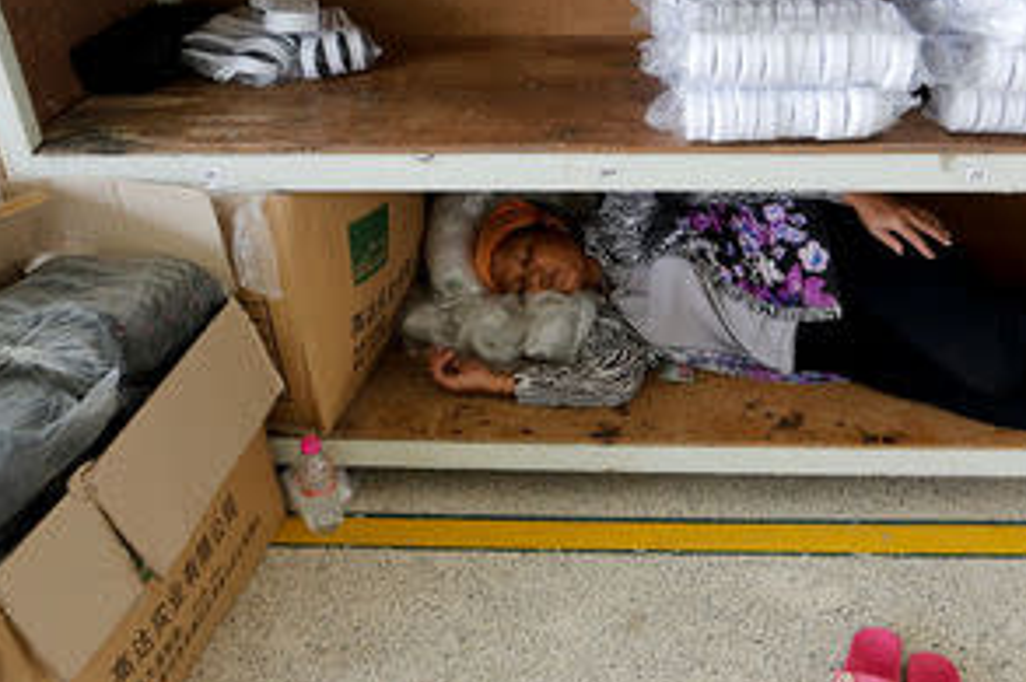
Prompt: Report the point-to-point distance between the plastic bottle at pixel (316, 487) and the black trousers at pixel (1006, 344).
Response: 3.8 feet.

Prompt: Estimate how far from the lens the black trousers at pixel (1006, 344) is.
Response: 6.2 feet.

Prompt: Distance of the cardboard box at pixel (327, 292) from the lens?
Response: 6.2 feet.

Prompt: Please tell me the depth of the surface at (576, 673) as seen from the camera.
Response: 5.6 feet.

Prompt: Q: distance between the surface at (295, 414) and the cardboard box at pixel (327, 292)?
Response: 0.7 feet.

Prompt: How far does the plastic bottle at pixel (316, 487) lie from the point of view of this shot?
Response: 6.4 feet.

Prompt: Need depth of the surface at (295, 414) from the camera.
Response: 6.4 feet.

